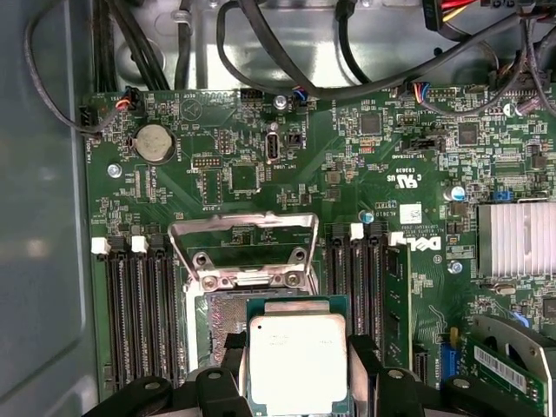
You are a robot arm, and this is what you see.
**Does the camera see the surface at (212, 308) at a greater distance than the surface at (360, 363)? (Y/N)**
Y

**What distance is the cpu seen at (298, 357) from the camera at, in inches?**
5.4 inches or so.

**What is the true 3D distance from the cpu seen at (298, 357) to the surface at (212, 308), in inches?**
My estimate is 2.9 inches.

